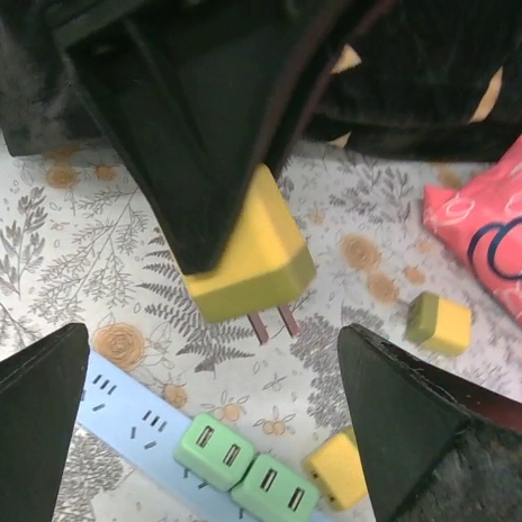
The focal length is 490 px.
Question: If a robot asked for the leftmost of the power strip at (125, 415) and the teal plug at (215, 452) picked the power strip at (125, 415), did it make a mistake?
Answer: no

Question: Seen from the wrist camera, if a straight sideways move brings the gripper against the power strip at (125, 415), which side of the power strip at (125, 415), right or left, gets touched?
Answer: right

